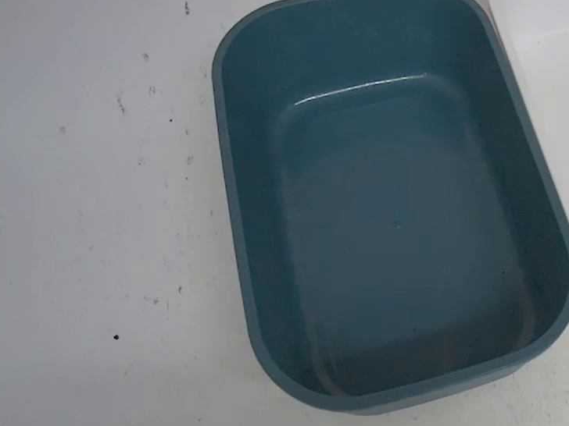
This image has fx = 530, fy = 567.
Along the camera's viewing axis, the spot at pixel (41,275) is 15 inches out.
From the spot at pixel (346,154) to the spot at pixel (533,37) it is 7 inches.
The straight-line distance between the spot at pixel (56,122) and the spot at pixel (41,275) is 5 inches.
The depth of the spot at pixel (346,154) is 15 inches.
